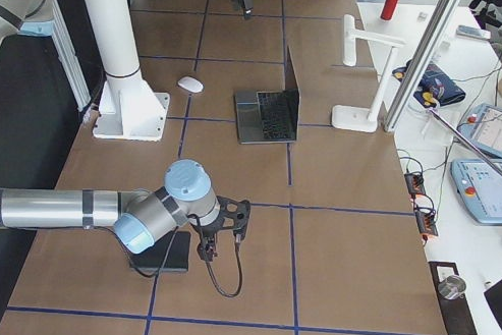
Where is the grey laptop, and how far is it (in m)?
(273, 115), 1.495 m
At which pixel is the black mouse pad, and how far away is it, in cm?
(177, 257), 112.7 cm
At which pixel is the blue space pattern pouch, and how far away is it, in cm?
(435, 88), 171.9 cm
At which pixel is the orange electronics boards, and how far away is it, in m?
(426, 218), 1.289 m
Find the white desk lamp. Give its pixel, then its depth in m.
(343, 118), 1.454 m
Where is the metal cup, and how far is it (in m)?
(453, 286), 1.092 m
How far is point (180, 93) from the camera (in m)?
1.576
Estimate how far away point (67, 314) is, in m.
1.031
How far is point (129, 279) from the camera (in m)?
1.089
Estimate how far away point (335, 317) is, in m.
1.027
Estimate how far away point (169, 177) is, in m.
0.661
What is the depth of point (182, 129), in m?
1.450
